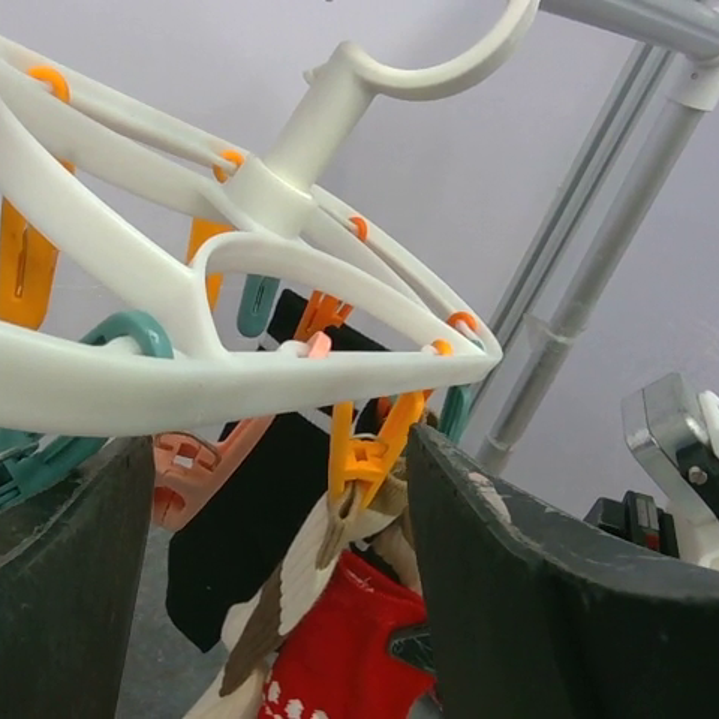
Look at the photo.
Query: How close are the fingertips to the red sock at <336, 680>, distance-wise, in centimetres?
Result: 22.6
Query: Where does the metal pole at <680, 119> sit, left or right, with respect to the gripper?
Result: right
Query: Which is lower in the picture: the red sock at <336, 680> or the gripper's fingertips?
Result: the red sock at <336, 680>
